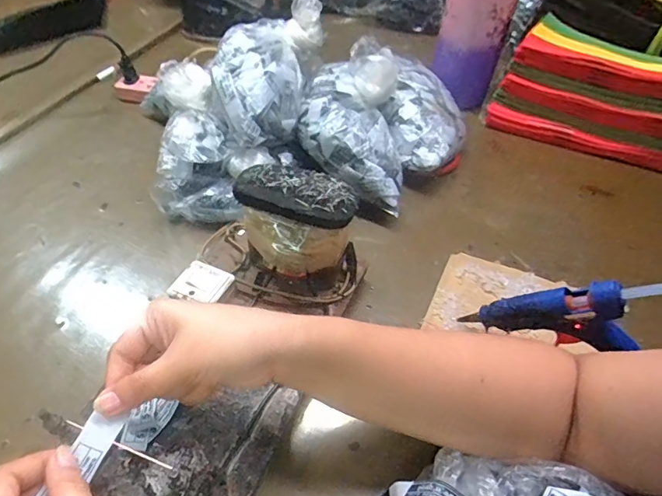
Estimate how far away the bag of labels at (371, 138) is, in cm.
55.2
